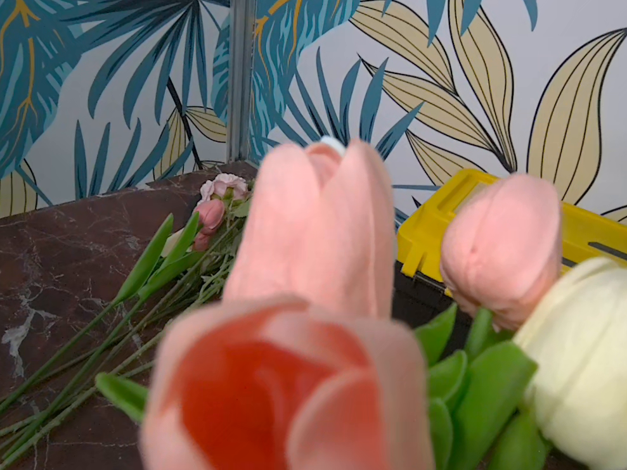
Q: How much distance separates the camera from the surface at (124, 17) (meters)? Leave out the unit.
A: 0.662
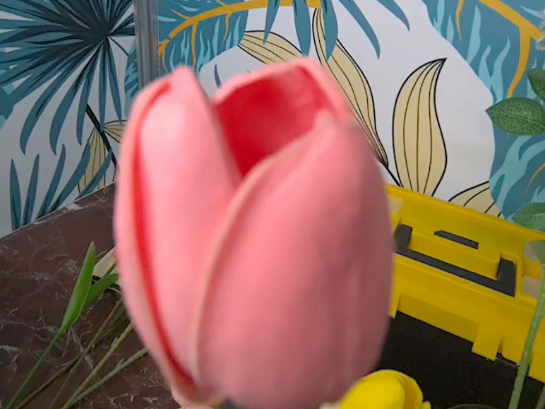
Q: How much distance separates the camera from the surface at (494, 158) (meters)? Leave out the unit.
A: 0.629
